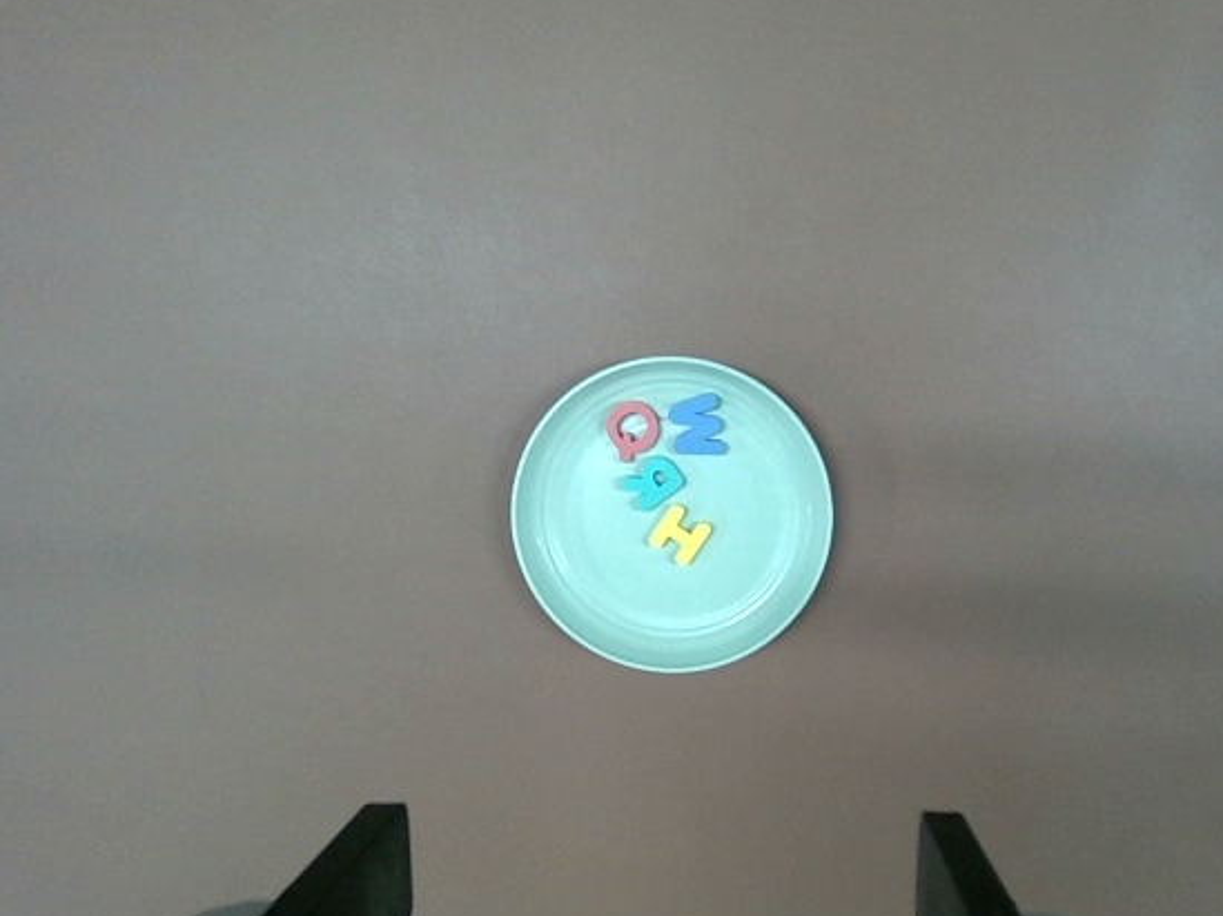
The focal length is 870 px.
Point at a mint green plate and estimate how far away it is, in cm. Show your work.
Pixel: (656, 614)
Edge pixels: (559, 401), (785, 628)
Size in pixels = √((785 - 559)² + (628 - 401)²) = 320 px
True size ≈ 20.1 cm
Depth = focal length × true size / size in pixels = 870 × 20.1 / 320 = 54.6 cm
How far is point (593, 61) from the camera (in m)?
0.513
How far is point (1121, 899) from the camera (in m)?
0.613
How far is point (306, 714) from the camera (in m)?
0.593
